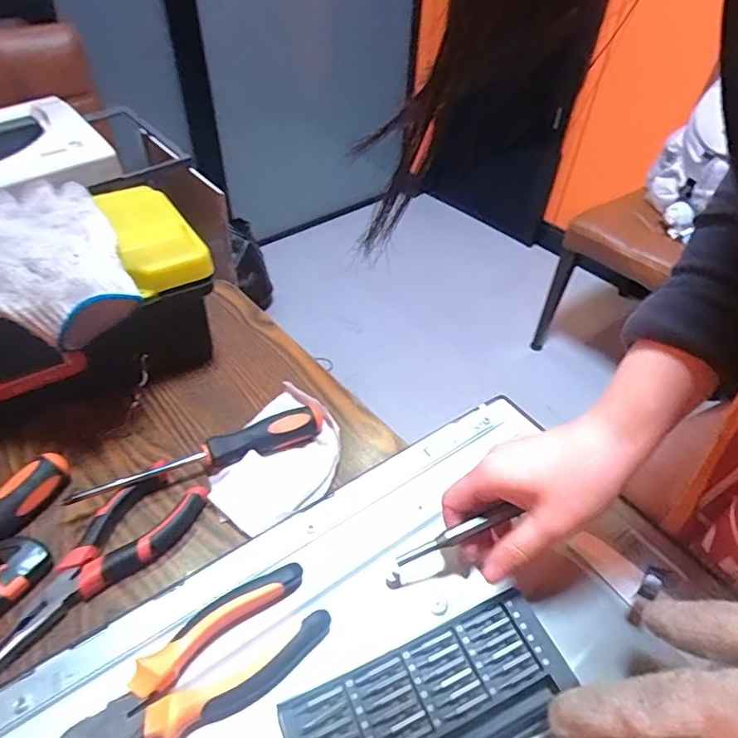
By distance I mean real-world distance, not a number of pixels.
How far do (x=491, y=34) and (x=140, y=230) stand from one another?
171.4 centimetres

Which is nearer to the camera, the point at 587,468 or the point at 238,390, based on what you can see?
the point at 587,468

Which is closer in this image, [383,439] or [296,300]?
[383,439]

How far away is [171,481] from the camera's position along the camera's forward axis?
1.294 feet

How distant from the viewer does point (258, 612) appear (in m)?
0.315

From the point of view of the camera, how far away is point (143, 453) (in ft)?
1.346

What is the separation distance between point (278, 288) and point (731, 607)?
4.817 ft

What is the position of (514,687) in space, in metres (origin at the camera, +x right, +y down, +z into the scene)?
(0.079, 0.174, 0.285)

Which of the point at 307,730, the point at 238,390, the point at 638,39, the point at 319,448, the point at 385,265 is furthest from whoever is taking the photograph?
the point at 385,265

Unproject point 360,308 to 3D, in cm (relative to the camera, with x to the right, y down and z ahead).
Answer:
(-2.9, -19.9, 172.7)

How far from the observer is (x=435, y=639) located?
301mm

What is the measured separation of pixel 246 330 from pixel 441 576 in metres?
0.304

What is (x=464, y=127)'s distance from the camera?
1819 millimetres

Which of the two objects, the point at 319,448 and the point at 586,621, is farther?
the point at 319,448

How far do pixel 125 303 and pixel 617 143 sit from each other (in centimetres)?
170.3

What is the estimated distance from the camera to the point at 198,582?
0.324 m

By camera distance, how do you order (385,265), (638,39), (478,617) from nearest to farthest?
(478,617)
(638,39)
(385,265)

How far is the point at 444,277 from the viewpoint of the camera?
75.60 inches

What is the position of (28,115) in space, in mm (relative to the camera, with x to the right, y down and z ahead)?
(-468, -348, 717)

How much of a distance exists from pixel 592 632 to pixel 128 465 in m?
0.345

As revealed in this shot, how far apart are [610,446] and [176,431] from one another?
12.78 inches

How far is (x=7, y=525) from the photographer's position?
34.6cm

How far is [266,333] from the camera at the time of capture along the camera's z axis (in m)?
0.524
